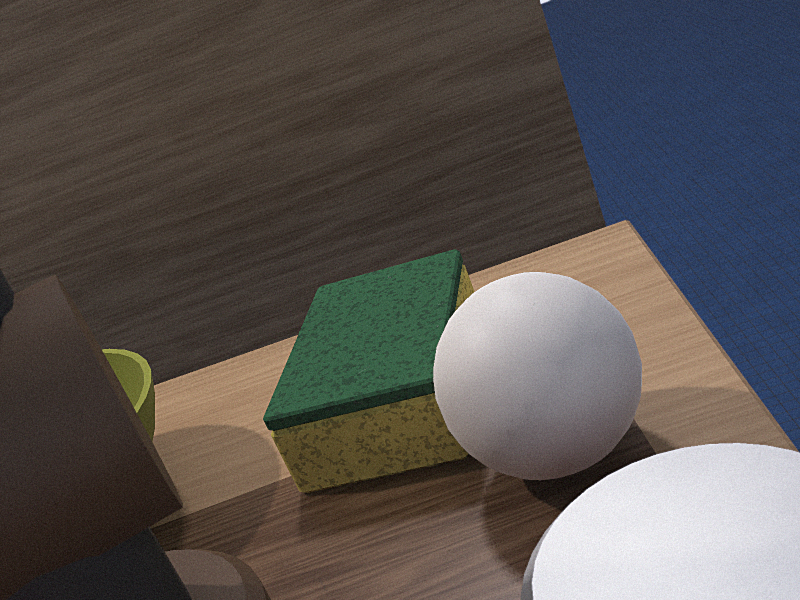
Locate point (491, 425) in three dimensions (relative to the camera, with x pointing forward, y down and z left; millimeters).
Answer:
(284, 36, -26)

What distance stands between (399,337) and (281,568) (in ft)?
0.30

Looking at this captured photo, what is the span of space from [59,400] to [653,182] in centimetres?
223.5

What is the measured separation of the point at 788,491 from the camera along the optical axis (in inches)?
8.80

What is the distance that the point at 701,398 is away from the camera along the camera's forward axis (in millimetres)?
324

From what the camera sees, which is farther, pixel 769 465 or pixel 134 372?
pixel 134 372

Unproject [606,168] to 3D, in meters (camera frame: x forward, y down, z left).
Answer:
(2.497, -0.333, -0.522)

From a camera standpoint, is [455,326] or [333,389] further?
[333,389]

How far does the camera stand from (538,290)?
0.29 meters

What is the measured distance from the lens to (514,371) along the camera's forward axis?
0.28m

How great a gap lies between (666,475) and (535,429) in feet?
0.15

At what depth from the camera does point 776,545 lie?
0.693 feet

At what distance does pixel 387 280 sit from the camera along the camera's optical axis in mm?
407

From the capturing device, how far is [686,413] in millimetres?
320

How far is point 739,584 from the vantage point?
205mm

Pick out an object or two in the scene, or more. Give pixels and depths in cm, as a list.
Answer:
- sponge [369,376]: 34.1 cm

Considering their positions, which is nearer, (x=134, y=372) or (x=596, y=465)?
(x=596, y=465)

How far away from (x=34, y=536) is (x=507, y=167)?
0.46 meters
